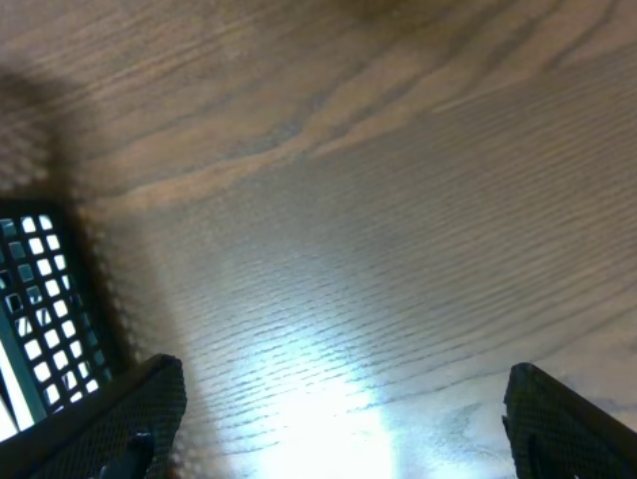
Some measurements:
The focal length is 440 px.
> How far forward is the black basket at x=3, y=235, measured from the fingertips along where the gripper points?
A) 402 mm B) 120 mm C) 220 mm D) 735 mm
B) 120 mm
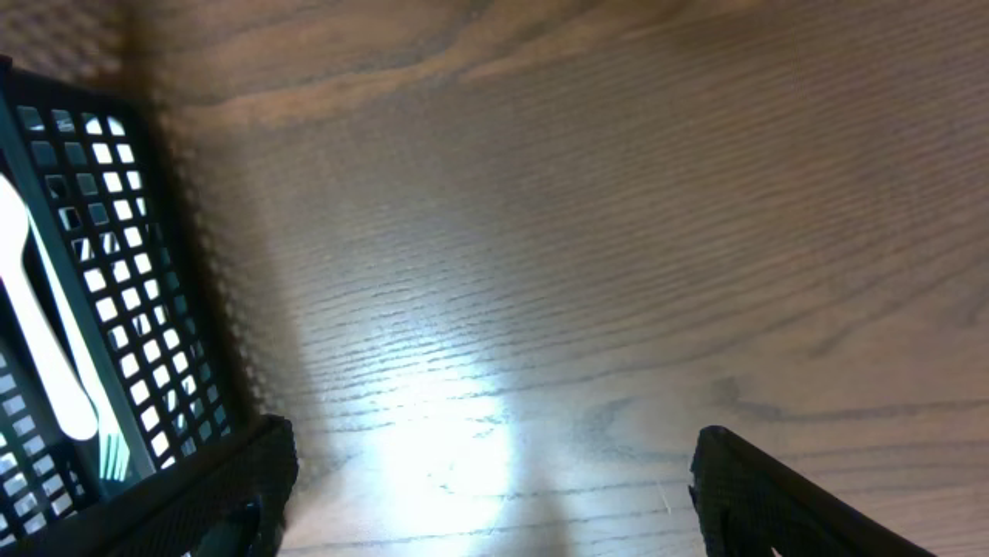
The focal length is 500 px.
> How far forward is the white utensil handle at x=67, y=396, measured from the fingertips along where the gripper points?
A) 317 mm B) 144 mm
B) 144 mm
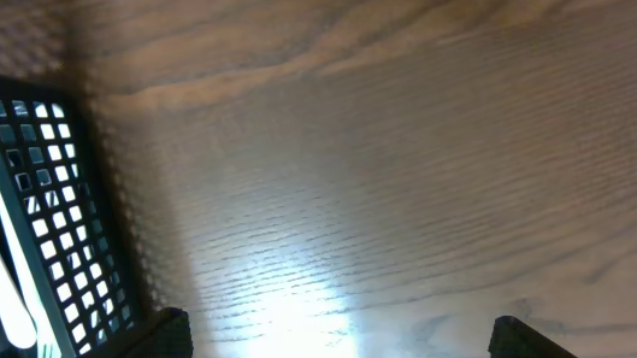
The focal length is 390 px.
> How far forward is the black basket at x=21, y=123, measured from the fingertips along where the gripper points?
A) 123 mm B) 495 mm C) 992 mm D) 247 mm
A) 123 mm
